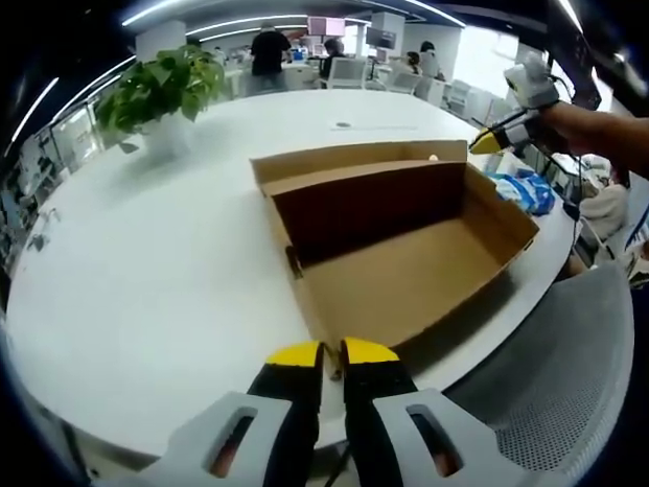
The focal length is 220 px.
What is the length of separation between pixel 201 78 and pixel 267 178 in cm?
37.4

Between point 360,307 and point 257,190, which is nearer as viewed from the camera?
point 360,307

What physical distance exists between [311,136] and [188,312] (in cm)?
46.4

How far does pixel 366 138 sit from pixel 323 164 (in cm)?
22.2

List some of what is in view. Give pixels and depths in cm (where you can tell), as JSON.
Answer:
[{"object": "mesh chair", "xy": [560, 380]}, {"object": "shoe box", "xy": [409, 235], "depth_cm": 28.4}, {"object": "blue-white soft pack", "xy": [524, 190]}, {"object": "potted plant", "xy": [163, 92]}, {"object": "white table", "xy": [147, 265], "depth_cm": 24.5}]

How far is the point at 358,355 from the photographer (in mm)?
93

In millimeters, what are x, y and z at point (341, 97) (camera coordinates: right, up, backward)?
(67, 634, -809)

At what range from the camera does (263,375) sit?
0.254 feet

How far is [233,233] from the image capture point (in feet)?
0.942

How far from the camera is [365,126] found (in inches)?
22.02

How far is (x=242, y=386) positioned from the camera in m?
0.165

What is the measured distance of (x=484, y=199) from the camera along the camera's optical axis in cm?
26.0

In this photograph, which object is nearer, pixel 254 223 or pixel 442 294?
pixel 442 294

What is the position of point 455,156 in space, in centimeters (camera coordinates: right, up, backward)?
(21.3, 14.4, -29.7)

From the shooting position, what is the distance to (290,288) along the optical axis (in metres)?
0.236

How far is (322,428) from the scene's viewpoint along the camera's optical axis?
0.142 m

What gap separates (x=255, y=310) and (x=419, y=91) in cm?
415.4

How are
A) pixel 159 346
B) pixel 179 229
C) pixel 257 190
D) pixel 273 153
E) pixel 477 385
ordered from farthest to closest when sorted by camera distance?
pixel 273 153
pixel 257 190
pixel 179 229
pixel 159 346
pixel 477 385
